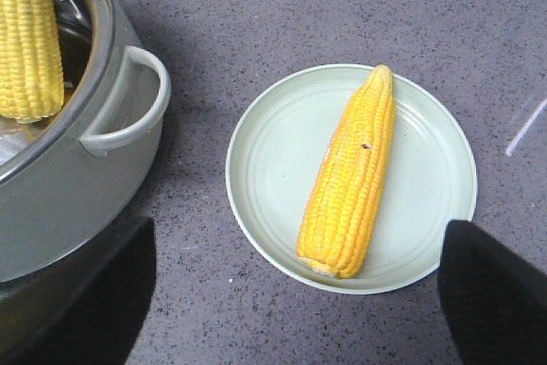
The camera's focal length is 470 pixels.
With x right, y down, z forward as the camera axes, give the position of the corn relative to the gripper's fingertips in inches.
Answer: (1.1, 0.8, 8.2)
